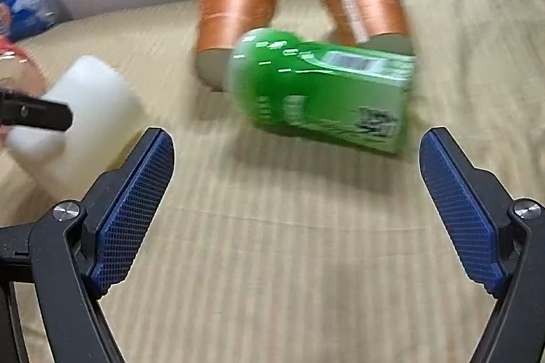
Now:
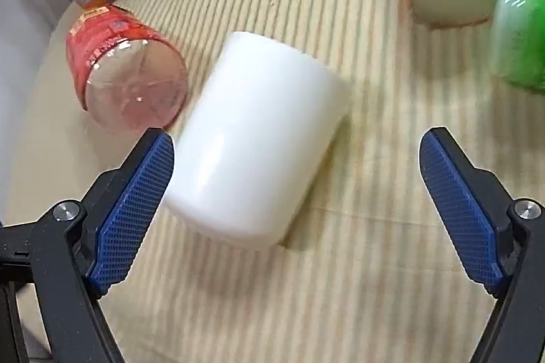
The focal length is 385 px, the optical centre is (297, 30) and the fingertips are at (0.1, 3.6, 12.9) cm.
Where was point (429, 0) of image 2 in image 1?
[203, 61]
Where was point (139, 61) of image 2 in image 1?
[16, 73]
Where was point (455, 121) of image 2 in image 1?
[210, 145]
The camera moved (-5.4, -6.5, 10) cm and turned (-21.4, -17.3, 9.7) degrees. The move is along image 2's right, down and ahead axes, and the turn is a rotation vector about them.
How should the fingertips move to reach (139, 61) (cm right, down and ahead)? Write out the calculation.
Match in image 1: (16, 73)
Lens distortion: too large to triangulate
Depth: about 24.1 cm
Right of the camera: about -10.6 cm
Down from the camera: about 2.1 cm
From the fingertips = (right, down, depth) - fingertips = (-10.6, 2.1, 24.1) - (0.1, 3.6, 12.9) = (-10.7, -1.5, 11.2) cm
Between the fingers? no
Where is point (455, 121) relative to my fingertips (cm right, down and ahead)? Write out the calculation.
Match in image 1: (210, 145)
Lens distortion: large, but it has little effect on this depth
With the camera's turn undone = (210, 145) rotated by (21.4, 17.3, -9.7) degrees = (337, -1)
Parallax in y = -1 - 121 = -122 px
Pixels from centre = -1 - 30 = -31 px
Depth = (focal length * move down - pixels from centre * move ahead) / parallax = (385 * (-6.5) - (-31) * 10) / (-122) = (-2502.5 - (-310)) / (-122) = -2192.5 / (-122) = 18.0 cm
Right of the camera: about 8.0 cm
Down from the camera: about 4.6 cm
From the fingertips = (right, down, depth) - fingertips = (8.0, 4.6, 18.0) - (0.1, 3.6, 12.9) = (7.9, 1.0, 5.1) cm
Between the fingers? no
